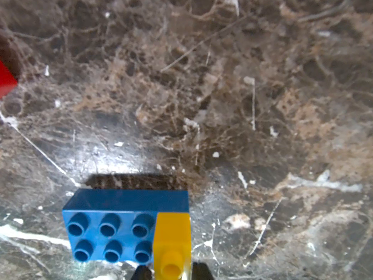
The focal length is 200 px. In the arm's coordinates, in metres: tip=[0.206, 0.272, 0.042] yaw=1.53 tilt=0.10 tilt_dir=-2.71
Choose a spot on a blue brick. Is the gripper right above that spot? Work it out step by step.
Blue brick: pixel (111, 229)
Spot straight below the gripper: (173, 275)
Error right in the picture ≈ -0.032 m
Error up in the picture ≈ 0.012 m
Picture right, in the arm's axes = (cos(yaw), sin(yaw)) = (cos(1.53), sin(1.53)) = (0.041, 0.999)
Picture up, in the arm's axes = (-sin(yaw), cos(yaw)) = (-0.999, 0.041)
Move = error right · picture right + error up · picture up = -0.032 · (0.041, 0.999) + 0.012 · (-0.999, 0.041) = (-0.013, -0.031) m
Target = tip + move = (0.206, 0.272) + (-0.013, -0.031) = (0.193, 0.241) m
Distance to move = √((-0.013)² + (-0.031)²) = 0.034 m
Lined up (within 0.02 m)? 0.034 ≥ 0.02, so no
